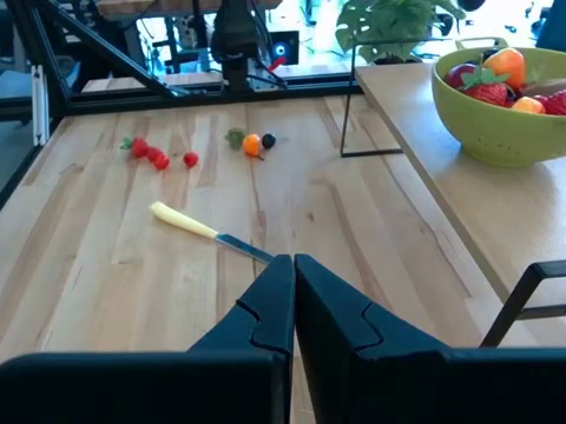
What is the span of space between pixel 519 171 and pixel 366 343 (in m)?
0.349

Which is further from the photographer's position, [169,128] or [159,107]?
[159,107]

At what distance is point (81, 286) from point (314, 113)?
513 mm

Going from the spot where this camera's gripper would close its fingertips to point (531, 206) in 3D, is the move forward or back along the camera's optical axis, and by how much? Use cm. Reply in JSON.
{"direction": "forward", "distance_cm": 20.0}

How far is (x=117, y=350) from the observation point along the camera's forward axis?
1.207ft

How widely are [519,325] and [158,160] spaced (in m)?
0.521

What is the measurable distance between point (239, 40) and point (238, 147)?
0.209 metres

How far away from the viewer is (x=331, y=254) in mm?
466

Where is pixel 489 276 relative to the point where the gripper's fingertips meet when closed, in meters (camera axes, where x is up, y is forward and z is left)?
(-0.026, 0.158, -0.136)

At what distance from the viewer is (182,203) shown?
54.0 centimetres

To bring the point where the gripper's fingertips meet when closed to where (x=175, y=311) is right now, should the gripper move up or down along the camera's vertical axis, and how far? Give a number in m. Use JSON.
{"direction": "down", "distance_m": 0.088}

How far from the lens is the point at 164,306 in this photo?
40.8 centimetres

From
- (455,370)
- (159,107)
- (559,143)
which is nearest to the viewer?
(455,370)

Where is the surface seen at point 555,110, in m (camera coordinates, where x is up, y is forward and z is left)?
(0.075, 0.289, -0.200)

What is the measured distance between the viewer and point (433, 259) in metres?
0.460

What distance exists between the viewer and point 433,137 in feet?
1.285

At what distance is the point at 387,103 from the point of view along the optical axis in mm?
452

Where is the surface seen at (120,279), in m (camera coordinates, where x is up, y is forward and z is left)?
(-0.079, 0.436, 0.189)

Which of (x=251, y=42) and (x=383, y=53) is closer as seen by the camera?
(x=383, y=53)

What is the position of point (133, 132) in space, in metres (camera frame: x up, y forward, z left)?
(0.148, 0.696, 0.278)

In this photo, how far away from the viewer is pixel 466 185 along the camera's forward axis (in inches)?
13.03

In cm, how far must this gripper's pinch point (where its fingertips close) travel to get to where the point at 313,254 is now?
35.9

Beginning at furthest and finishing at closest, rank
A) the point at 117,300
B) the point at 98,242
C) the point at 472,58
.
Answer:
the point at 98,242 > the point at 117,300 > the point at 472,58

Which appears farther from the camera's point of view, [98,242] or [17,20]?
[17,20]

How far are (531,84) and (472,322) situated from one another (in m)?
0.230

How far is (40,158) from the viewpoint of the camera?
0.632m

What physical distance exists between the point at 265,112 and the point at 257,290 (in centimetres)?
70.6
